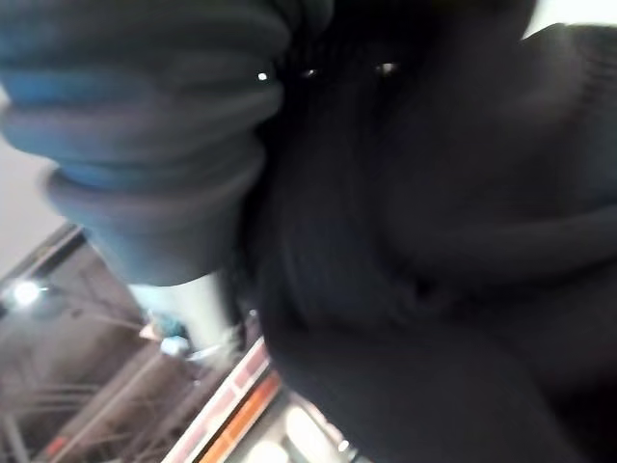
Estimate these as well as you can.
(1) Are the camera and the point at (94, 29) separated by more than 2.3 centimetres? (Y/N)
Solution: Y.
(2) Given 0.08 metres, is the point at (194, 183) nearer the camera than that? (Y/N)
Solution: Y.
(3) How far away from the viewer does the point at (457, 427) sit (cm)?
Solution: In this image, the depth of the point at (457, 427) is roughly 6.2 centimetres.
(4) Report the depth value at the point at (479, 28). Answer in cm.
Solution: The distance from the camera to the point at (479, 28) is 6.5 centimetres.
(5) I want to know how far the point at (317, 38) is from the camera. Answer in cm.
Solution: From where the picture was taken, the point at (317, 38) is about 6.8 centimetres away.
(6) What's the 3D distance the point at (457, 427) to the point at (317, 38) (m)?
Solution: The estimated distance from the point at (317, 38) to the point at (457, 427) is 0.088 metres.
